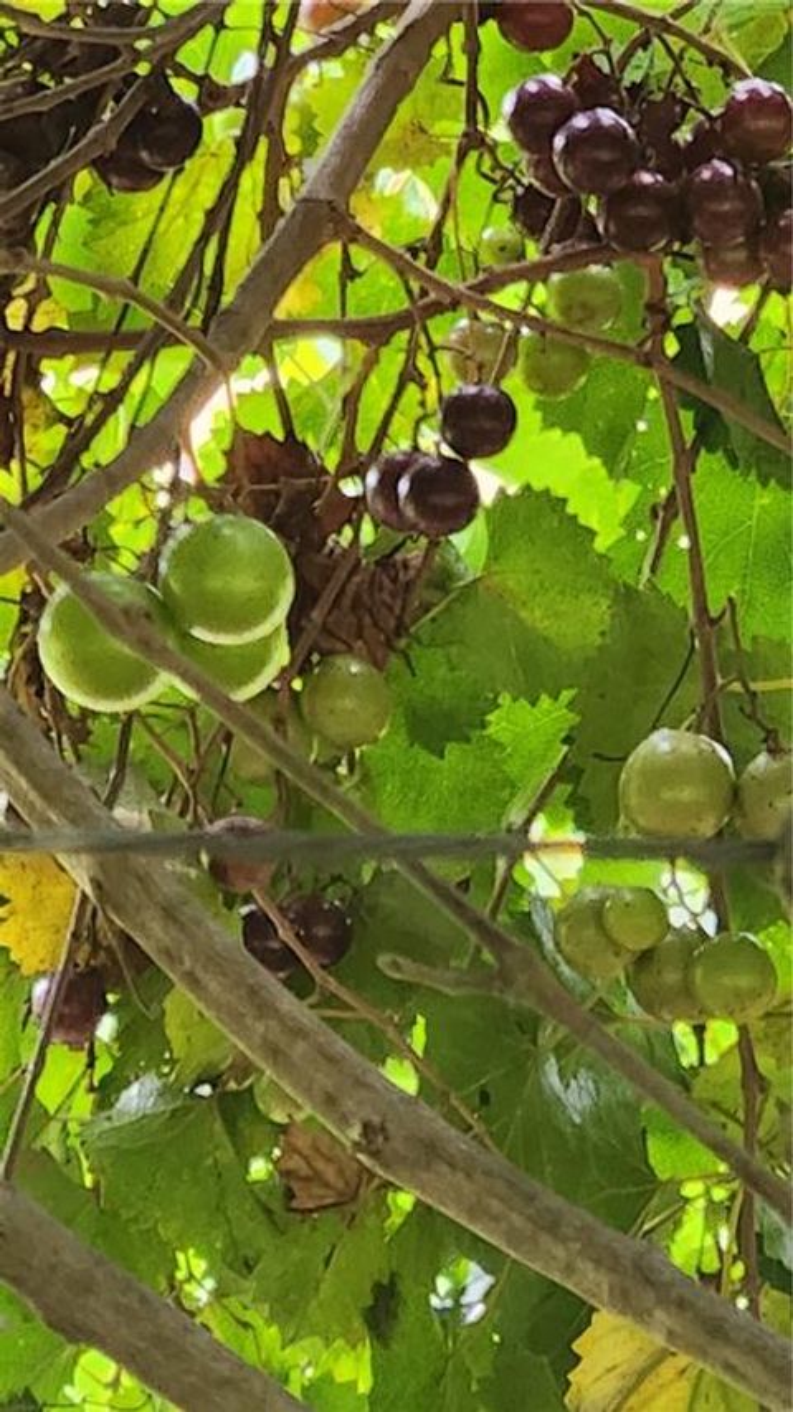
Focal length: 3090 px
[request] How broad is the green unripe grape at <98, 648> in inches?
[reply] ~1 in
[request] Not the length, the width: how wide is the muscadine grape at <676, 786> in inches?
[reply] ~1 in
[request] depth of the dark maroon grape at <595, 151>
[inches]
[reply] ~27 in
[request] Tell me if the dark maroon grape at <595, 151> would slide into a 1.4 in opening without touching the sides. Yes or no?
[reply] yes
